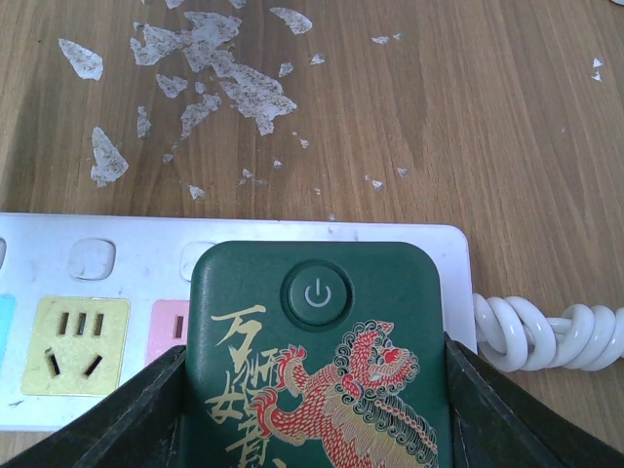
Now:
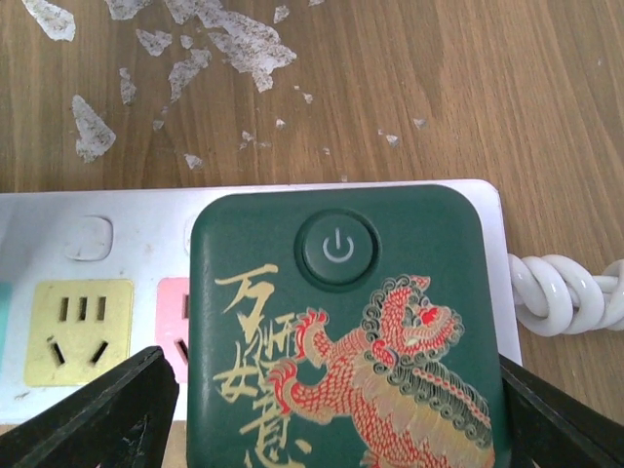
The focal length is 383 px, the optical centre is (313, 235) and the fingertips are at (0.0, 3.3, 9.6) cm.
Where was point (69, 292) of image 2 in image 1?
[70, 308]
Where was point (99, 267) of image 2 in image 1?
[100, 286]
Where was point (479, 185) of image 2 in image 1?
[451, 232]
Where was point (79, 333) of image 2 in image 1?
[76, 347]
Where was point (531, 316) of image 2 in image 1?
[494, 352]
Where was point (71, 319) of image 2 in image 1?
[70, 333]
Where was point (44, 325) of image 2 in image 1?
[44, 337]
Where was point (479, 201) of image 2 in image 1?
[449, 245]
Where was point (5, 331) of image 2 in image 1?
[6, 341]
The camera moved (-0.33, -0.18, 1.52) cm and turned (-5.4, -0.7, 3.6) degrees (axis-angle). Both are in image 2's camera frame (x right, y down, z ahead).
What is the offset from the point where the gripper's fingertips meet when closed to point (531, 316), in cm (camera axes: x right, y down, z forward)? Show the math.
Match in image 1: (494, 352)
Lens distortion: small
With the camera's turn undone = (494, 352) rotated by (5.4, 0.7, -3.6) degrees = (501, 303)
Parallax in x = 501 − 531 = -30 px
Pixels from centre = 501 − 313 = 188 px
Depth = (focal length × move right − pixels from centre × move ahead) ÷ parallax = (383 × (-0.33) − 188 × 1.52) ÷ (-30) = (-126.39 − 285.76) ÷ (-30) = -412.15 ÷ (-30) = 13.7 cm
Right of the camera = (x − centre x) × depth ÷ focal length = (531 − 313) × 13.7 ÷ 383 = 7.8 cm
Down from the camera = (y − centre y) × depth ÷ focal length = (316 − 235) × 13.7 ÷ 383 = 2.9 cm
Offset = (right, down, depth) − fingertips = (7.8, 2.9, 13.7) − (0.0, 3.3, 9.6) = (7.8, -0.4, 4.1) cm
Would the fingertips close on that exact spot? no
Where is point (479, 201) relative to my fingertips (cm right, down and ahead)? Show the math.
Match in image 1: (449, 245)
Lens distortion: small
With the camera's turn undone = (449, 245) rotated by (5.4, 0.7, -3.6) degrees = (454, 200)
Parallax in x = 454 − 479 = -25 px
Pixels from centre = 454 − 313 = 141 px
Depth = (focal length × move right − pixels from centre × move ahead) ÷ parallax = (383 × (-0.33) − 141 × 1.52) ÷ (-25) = (-126.39 − 214.32) ÷ (-25) = -340.71 ÷ (-25) = 13.6 cm
Right of the camera = (x − centre x) × depth ÷ focal length = (479 − 313) × 13.6 ÷ 383 = 5.9 cm
Down from the camera = (y − centre y) × depth ÷ focal length = (201 − 235) × 13.6 ÷ 383 = -1.2 cm
Offset = (right, down, depth) − fingertips = (5.9, -1.2, 13.6) − (0.0, 3.3, 9.6) = (5.9, -4.5, 4.0) cm
Would the fingertips close on that exact spot? no
